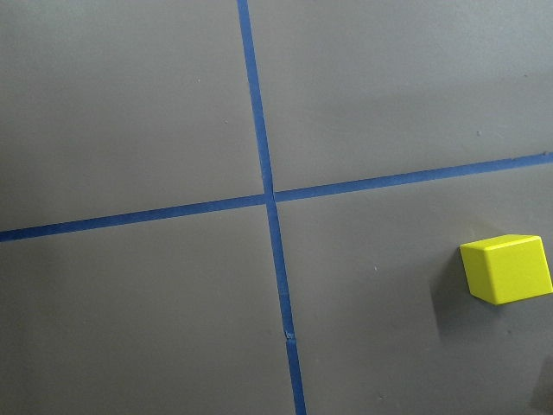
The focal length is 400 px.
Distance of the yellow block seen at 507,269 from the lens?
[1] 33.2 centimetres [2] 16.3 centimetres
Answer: [1] 33.2 centimetres
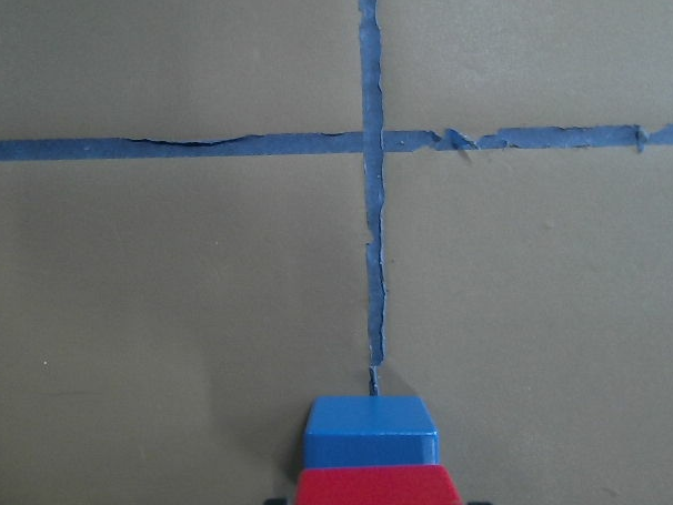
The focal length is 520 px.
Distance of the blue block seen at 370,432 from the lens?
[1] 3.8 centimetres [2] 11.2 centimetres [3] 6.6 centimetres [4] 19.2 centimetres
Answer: [4] 19.2 centimetres
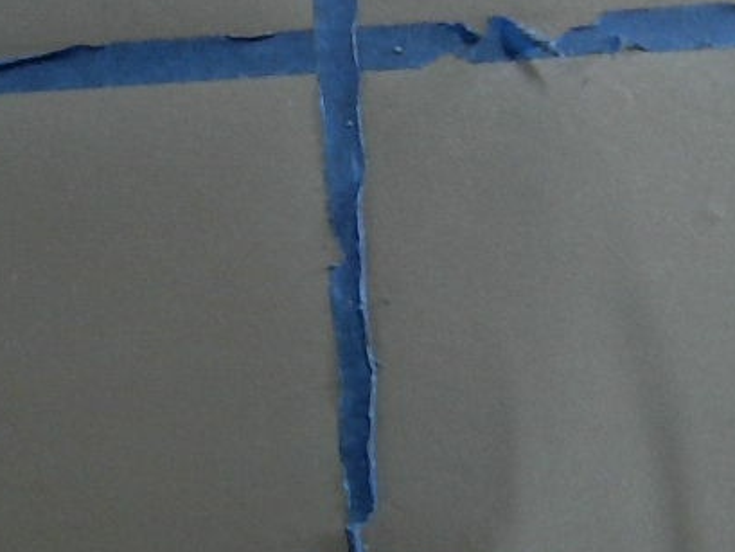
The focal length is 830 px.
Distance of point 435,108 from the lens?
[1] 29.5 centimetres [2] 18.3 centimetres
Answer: [2] 18.3 centimetres
